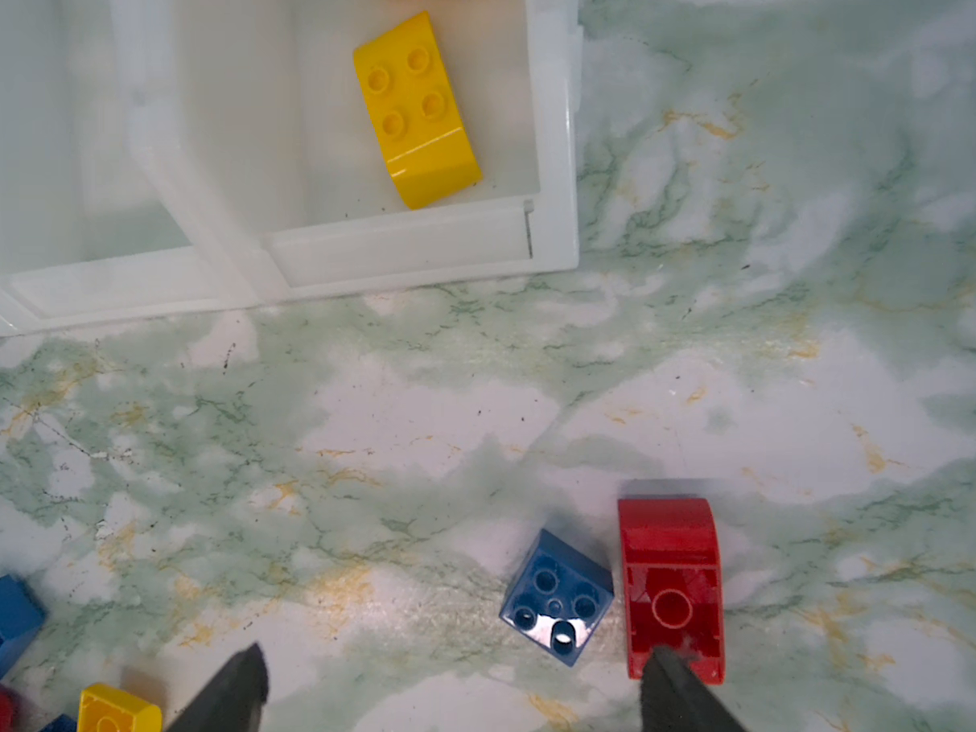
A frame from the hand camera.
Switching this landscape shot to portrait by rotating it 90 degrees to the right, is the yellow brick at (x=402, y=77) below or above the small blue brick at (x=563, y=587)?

above

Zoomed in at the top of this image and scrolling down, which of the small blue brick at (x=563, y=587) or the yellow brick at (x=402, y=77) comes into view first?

the yellow brick

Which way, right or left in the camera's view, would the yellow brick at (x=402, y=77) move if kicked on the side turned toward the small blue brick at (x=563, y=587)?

left

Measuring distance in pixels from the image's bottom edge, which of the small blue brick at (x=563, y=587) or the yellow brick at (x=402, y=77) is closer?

the small blue brick

